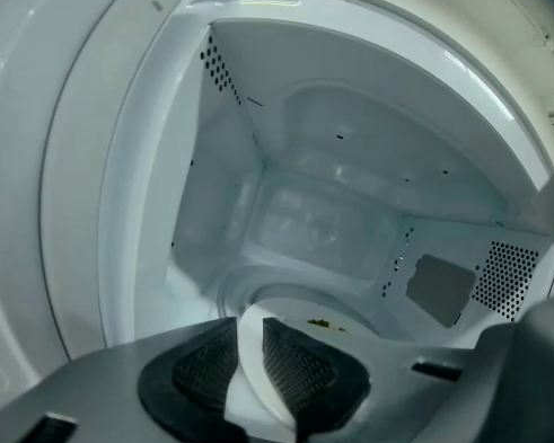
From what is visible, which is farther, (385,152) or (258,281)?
(258,281)

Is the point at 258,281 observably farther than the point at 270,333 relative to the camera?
Yes

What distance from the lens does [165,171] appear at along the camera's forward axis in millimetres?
62

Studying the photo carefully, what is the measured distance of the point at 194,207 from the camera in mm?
137

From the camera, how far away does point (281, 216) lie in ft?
1.053

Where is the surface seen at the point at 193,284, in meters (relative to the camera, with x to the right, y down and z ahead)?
(-0.078, 0.060, 0.142)

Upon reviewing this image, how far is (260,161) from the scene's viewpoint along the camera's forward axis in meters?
0.258

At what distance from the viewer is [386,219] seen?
310mm

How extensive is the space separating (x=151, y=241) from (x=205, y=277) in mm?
119

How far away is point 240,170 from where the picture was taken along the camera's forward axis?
219 millimetres

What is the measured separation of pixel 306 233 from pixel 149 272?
282mm

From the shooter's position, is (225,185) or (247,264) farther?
(247,264)

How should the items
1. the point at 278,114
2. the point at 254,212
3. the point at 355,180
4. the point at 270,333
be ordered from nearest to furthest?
the point at 270,333 → the point at 278,114 → the point at 355,180 → the point at 254,212

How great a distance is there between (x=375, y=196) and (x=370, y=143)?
15.3 cm

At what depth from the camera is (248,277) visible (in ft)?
0.751

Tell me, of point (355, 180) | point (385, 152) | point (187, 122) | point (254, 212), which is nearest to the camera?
point (187, 122)

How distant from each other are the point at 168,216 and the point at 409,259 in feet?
1.109

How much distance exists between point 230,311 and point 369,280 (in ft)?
0.981

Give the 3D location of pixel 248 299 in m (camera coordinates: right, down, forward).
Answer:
(-0.030, 0.086, 0.174)

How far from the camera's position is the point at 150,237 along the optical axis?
0.064m

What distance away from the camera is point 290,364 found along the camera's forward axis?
0.070 meters

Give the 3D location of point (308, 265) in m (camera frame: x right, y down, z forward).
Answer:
(0.063, 0.086, 0.329)

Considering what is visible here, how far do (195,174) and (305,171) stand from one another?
210 millimetres
